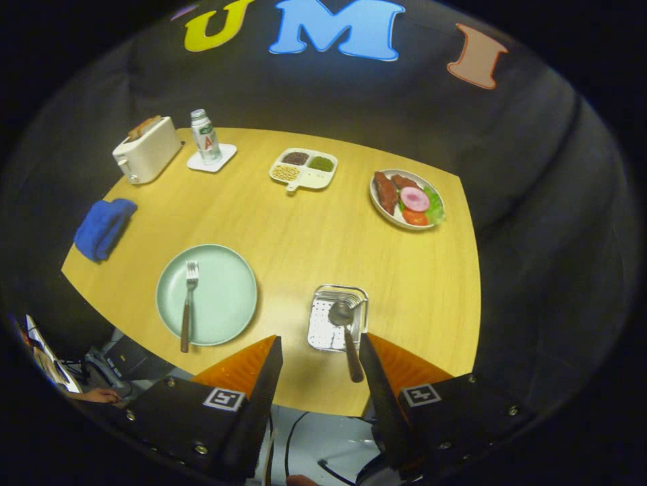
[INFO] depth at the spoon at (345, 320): 351 mm
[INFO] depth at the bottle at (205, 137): 469 mm
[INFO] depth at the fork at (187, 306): 324 mm
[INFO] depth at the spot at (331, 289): 337 mm
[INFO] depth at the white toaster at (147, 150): 431 mm
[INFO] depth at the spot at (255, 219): 465 mm
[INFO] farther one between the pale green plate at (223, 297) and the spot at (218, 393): The pale green plate at (223, 297)
